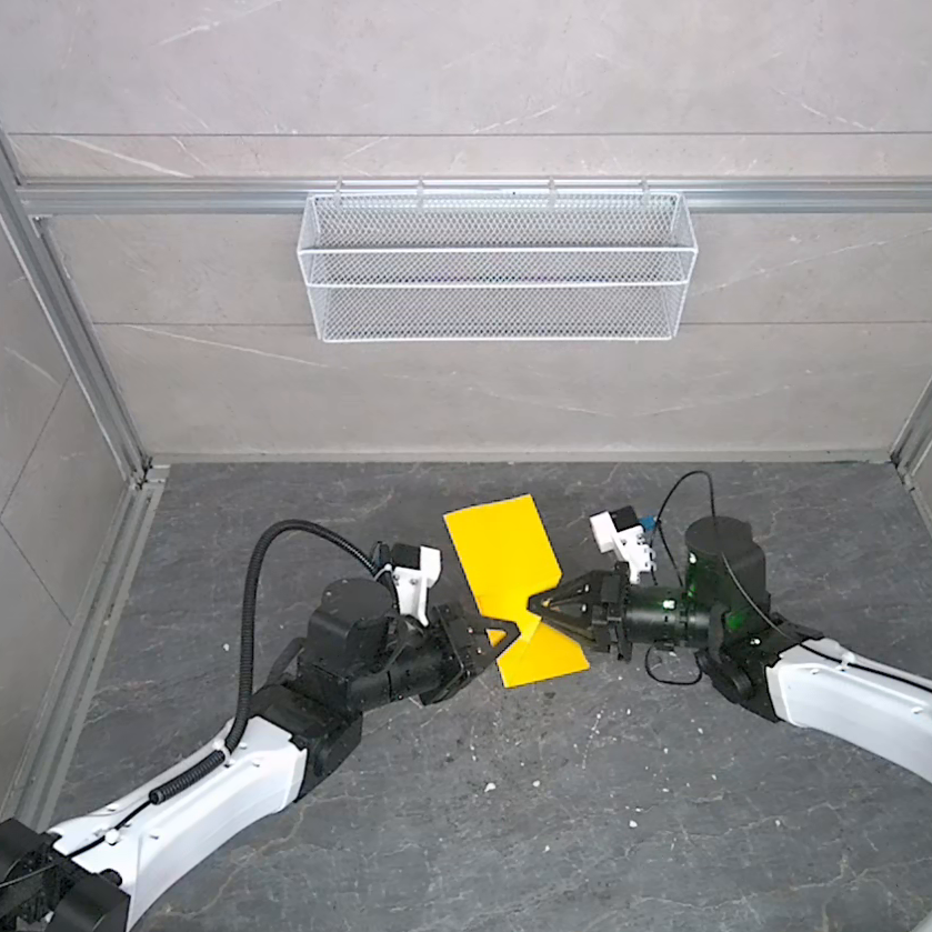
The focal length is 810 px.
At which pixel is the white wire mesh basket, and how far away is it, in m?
(601, 277), 0.904 m
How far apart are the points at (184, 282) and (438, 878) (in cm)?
78.8
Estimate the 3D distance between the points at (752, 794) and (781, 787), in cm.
3.7
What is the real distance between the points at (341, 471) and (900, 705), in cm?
86.4
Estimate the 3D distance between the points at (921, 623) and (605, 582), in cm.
55.5
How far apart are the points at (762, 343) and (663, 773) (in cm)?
59.6
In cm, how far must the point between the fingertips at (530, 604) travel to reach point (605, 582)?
9.8
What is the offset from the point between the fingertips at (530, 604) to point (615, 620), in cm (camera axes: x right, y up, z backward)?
7.3, -0.6, 8.3
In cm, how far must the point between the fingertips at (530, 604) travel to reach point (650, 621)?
12.5
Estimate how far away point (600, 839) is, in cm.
87.2
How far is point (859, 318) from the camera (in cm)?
109.3
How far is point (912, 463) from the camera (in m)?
1.26
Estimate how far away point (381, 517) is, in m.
1.17
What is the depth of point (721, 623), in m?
0.70
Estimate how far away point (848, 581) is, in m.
1.10
